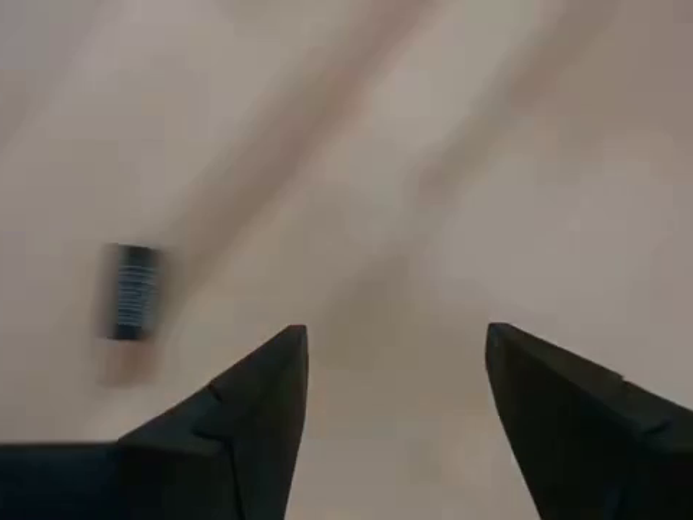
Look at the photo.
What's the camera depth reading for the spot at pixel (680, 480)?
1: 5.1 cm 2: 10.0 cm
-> 1
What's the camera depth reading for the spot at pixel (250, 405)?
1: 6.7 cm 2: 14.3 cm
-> 1
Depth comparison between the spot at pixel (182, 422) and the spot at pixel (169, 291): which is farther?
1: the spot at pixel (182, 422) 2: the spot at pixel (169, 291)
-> 2
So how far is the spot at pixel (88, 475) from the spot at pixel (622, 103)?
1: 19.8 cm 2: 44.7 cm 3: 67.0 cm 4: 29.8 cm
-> 1
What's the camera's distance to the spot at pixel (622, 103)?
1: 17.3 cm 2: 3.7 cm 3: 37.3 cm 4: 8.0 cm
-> 1
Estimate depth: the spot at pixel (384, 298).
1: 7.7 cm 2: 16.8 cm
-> 2
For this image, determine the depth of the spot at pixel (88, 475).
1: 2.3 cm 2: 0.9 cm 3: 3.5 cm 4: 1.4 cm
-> 3
